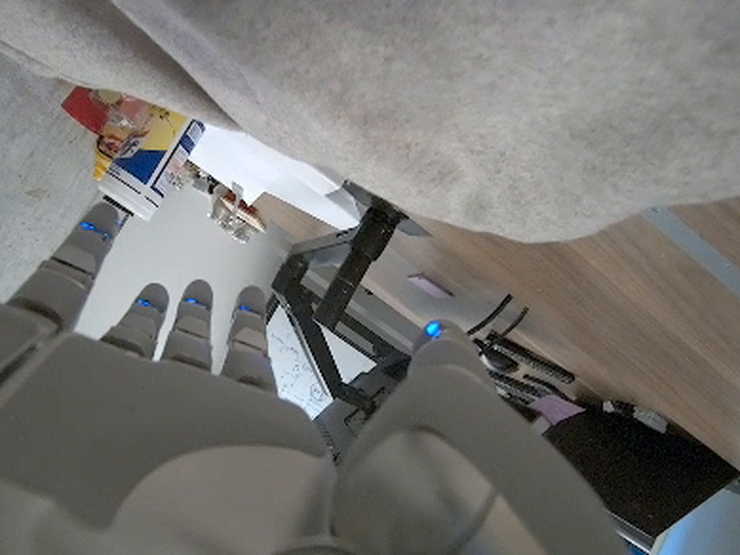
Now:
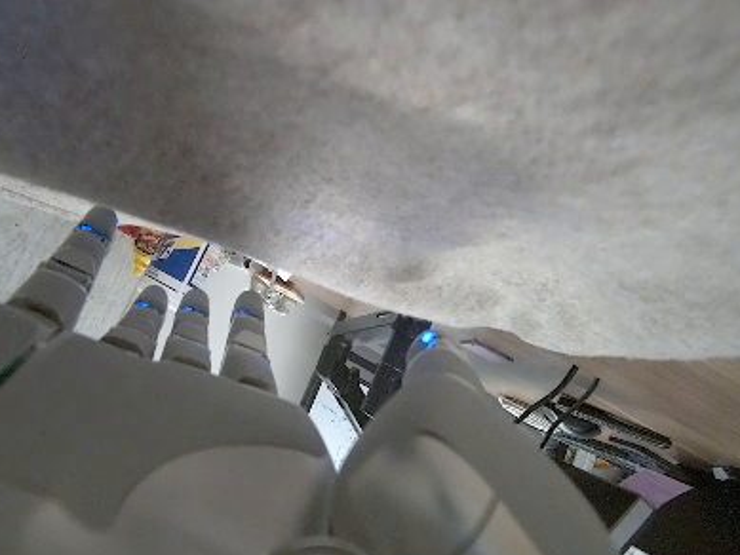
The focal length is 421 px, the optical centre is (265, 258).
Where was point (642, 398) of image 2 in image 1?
[559, 328]
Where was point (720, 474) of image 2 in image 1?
[607, 407]
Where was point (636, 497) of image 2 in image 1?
[539, 414]
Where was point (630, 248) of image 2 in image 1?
[591, 54]
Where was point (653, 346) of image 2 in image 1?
[586, 208]
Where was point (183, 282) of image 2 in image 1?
[147, 184]
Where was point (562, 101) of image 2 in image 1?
out of view
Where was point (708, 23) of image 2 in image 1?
out of view
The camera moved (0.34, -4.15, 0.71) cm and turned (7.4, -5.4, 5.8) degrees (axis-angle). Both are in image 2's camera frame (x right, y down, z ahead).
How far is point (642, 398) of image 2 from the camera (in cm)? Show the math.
Match in image 1: (559, 328)
Lens distortion: small, but non-square pixels can throw off triangulation
Depth by eye ≈ 50.3 cm
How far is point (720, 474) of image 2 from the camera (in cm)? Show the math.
Match in image 1: (607, 407)
Lens distortion: small, but non-square pixels can throw off triangulation
Depth by eye ≈ 73.1 cm
